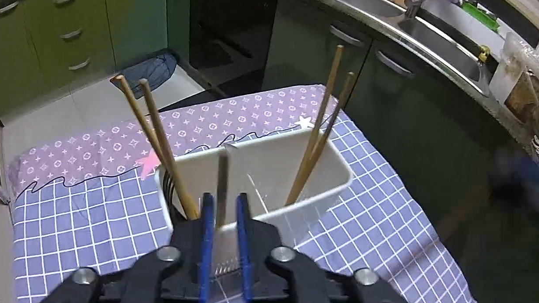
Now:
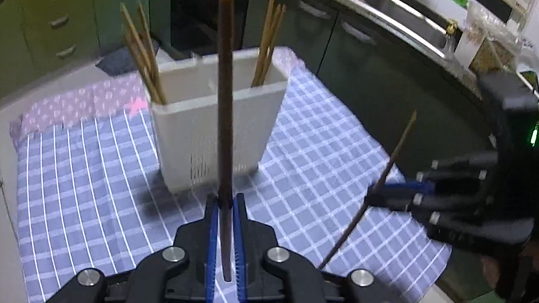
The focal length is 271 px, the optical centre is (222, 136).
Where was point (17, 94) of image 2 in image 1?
[28, 107]
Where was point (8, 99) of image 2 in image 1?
[19, 112]
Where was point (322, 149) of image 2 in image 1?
[362, 219]
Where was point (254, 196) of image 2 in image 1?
hidden
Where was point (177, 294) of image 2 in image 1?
on the gripper
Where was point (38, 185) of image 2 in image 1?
[37, 255]
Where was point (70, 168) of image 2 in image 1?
[73, 238]
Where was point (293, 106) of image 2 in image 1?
hidden
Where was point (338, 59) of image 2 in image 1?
[370, 91]
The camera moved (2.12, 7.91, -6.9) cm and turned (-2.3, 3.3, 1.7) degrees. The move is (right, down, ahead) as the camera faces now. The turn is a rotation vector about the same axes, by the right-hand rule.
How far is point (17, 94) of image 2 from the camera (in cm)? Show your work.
Match in image 1: (28, 107)
Lens distortion: too large to triangulate
Depth ≈ 138.8 cm
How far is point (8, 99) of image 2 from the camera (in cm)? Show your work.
Match in image 1: (19, 112)
Lens distortion: too large to triangulate
Depth ≈ 135.0 cm
